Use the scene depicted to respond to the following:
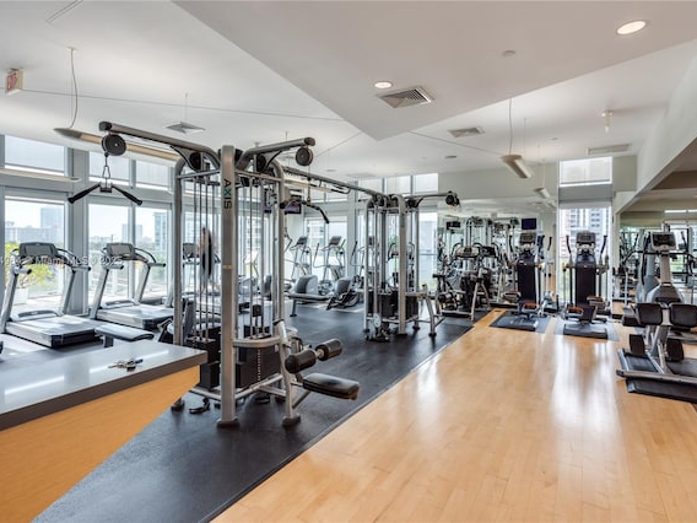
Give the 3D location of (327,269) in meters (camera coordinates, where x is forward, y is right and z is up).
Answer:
(11.37, -0.60, -0.22)

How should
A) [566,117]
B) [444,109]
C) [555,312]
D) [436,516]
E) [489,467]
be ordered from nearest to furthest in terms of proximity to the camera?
[436,516] → [489,467] → [444,109] → [566,117] → [555,312]

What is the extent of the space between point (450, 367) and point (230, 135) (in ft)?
15.8

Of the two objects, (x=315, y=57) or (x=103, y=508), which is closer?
(x=103, y=508)

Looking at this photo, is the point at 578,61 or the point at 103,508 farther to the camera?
the point at 578,61

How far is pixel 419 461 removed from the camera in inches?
103

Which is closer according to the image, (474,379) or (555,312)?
(474,379)

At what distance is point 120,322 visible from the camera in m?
6.75

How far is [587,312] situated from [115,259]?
7910mm

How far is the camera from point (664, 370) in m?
4.12

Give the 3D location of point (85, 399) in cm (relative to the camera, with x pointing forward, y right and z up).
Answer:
(130, -83, -44)

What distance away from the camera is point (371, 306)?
6493mm

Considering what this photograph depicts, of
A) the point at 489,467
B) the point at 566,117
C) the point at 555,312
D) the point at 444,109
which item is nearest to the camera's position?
the point at 489,467

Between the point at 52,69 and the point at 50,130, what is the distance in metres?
2.65

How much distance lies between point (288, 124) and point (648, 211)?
11174 mm

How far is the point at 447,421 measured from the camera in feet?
10.5

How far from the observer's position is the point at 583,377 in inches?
168

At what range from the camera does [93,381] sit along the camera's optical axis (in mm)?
1370

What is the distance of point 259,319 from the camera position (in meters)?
4.16

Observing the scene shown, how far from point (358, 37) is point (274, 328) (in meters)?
2.43

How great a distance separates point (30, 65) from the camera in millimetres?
3999

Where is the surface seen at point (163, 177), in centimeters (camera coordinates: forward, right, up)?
(925, -418, 191)

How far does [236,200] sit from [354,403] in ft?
6.58
